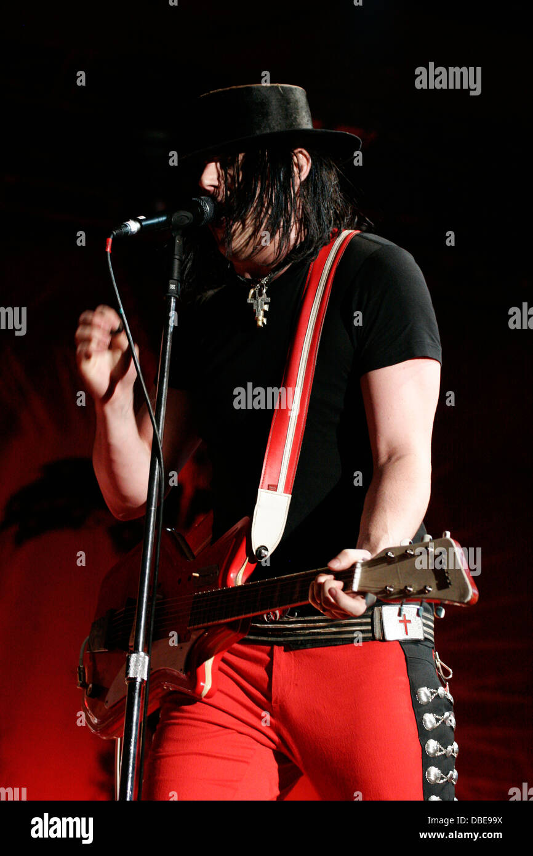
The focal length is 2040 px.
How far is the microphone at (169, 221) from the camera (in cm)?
360.8
